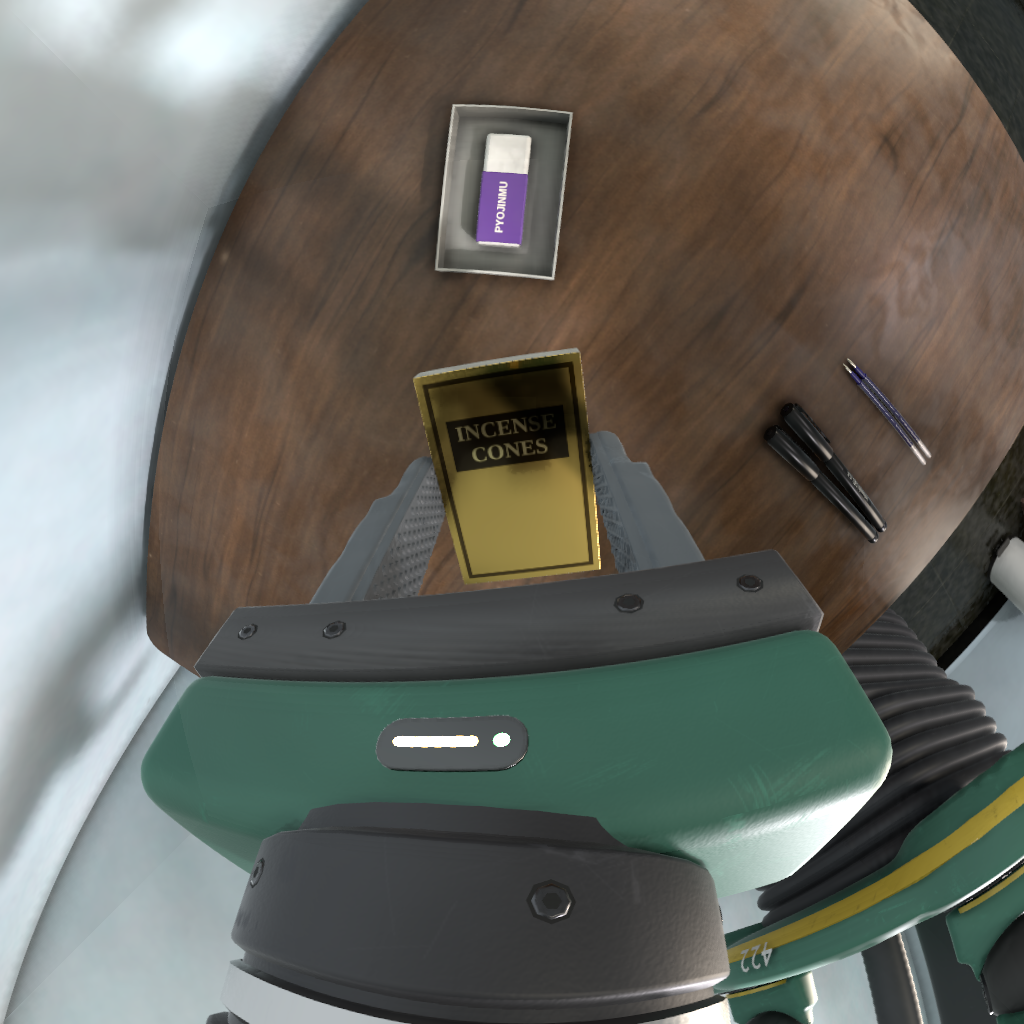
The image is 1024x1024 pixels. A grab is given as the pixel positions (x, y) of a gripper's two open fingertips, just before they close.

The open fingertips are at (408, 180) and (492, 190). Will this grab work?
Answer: Yes

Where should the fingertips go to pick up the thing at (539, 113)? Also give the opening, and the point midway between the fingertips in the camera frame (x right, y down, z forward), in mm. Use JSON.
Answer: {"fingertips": [[425, 188], [472, 189]], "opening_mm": 25, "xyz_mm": [-32, -166, 188]}

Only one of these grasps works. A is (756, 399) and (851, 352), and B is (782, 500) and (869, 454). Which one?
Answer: B

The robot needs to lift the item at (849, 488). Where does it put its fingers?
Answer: [[813, 506], [853, 455]]

